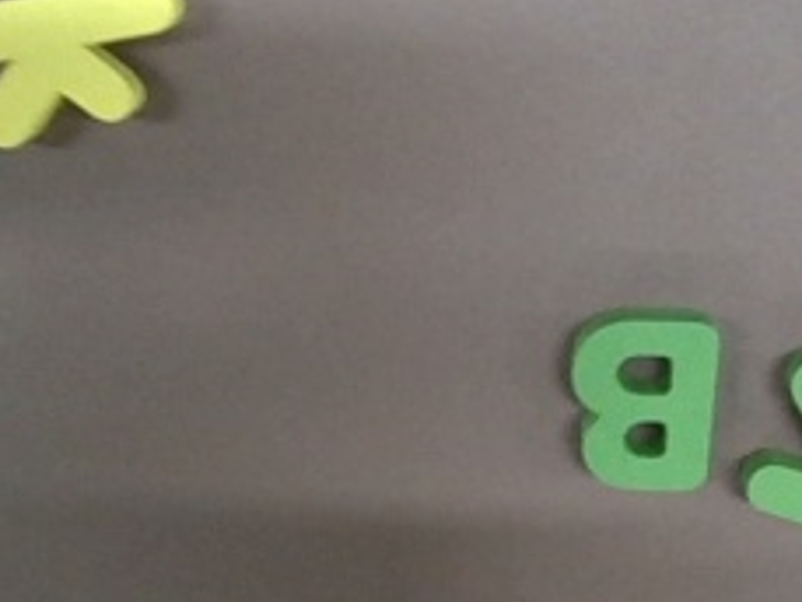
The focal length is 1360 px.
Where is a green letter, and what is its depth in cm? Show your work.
Pixel: (646, 365)
Edges: (646, 313), (646, 488)
Size in pixels = 488 − 313 = 175 px
Actual size ≈ 3.1 cm
Distance = focal length × actual size / size in pixels = 1360 × 3.1 / 175 = 24.1 cm
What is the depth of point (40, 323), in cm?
22.6
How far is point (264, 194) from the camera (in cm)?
22.3
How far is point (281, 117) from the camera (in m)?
0.22
